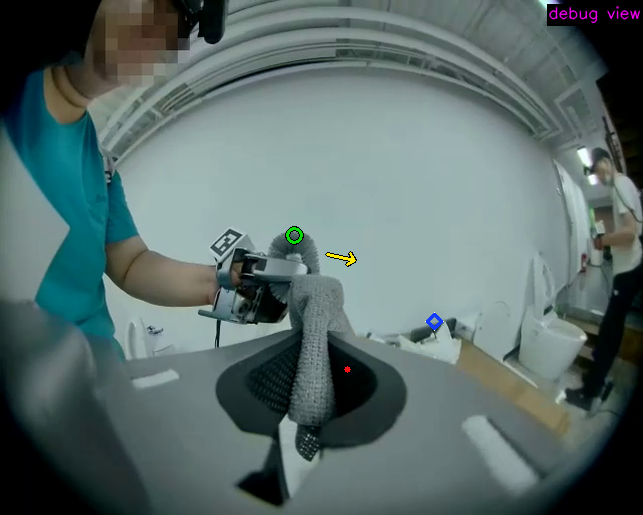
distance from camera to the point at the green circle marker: 0.21 m
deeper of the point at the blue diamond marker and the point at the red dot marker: the point at the blue diamond marker
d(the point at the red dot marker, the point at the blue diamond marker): 1.00 m
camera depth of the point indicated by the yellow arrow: 0.76 m
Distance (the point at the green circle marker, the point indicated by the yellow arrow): 0.60 m
